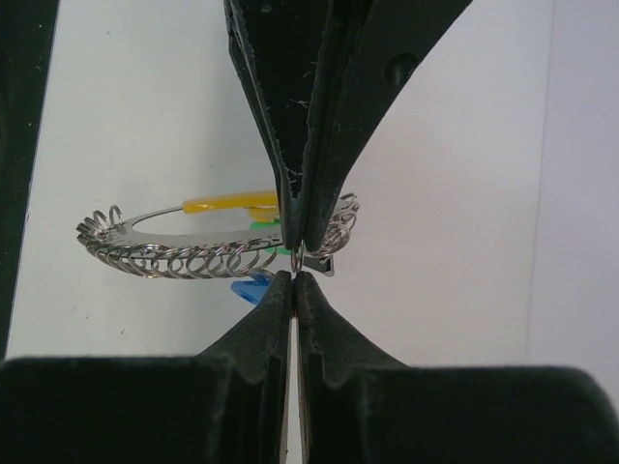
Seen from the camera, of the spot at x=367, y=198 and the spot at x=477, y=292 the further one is the spot at x=477, y=292.
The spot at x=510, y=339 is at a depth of 64.4 cm.
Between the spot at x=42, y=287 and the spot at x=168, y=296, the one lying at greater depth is the spot at x=168, y=296.
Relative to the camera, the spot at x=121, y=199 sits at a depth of 29.5 cm.
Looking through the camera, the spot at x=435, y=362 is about 53.1 cm away.
